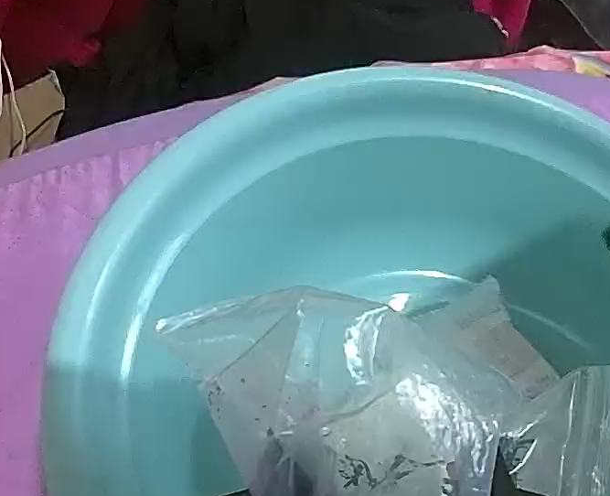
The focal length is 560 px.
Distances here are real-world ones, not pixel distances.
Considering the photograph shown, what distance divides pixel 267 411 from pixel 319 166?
6.25 inches

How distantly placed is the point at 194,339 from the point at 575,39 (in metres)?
1.239

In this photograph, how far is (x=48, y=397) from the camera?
0.476 ft

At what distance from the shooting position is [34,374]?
0.242m

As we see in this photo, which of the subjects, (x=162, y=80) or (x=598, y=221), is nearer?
(x=598, y=221)

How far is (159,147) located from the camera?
32.7 cm

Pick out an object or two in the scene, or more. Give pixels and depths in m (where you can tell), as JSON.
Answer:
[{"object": "large teal basin", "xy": [349, 183], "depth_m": 0.245}, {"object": "clear zip bag", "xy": [377, 450]}]

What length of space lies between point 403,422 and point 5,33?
864 mm

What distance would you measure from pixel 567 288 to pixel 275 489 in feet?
0.712

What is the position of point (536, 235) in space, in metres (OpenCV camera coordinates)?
(0.110, -0.007, 0.253)

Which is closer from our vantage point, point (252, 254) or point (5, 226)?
point (252, 254)

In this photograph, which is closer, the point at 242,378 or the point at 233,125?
the point at 242,378

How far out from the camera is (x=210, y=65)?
2.194ft

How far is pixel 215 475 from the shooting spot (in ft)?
0.634

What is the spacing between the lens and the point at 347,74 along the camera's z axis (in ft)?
0.751

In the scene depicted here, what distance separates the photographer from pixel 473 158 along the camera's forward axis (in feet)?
0.807

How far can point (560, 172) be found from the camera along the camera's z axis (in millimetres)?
236

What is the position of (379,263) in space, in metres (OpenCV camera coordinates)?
(0.035, 0.007, 0.265)
